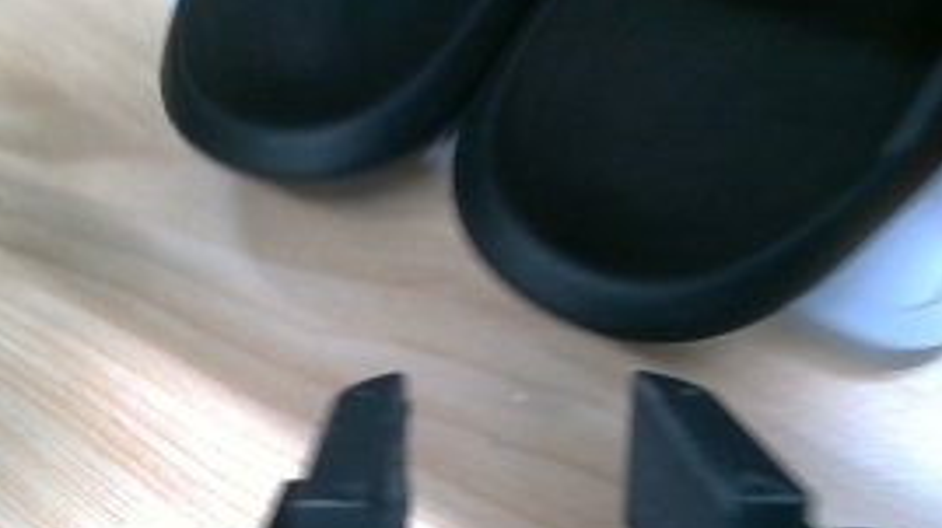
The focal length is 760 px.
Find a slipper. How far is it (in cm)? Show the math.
Location: (327, 54)
Endpoints: (162, 69), (485, 69)
Apparent size = 485 − 162 = 323 px
Real size ≈ 8.1 cm
Distance = focal length × real size / apparent size = 760 × 8.1 / 323 = 19.1 cm
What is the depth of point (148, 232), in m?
0.217
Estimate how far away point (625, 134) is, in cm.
16.3
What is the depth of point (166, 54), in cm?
19.3
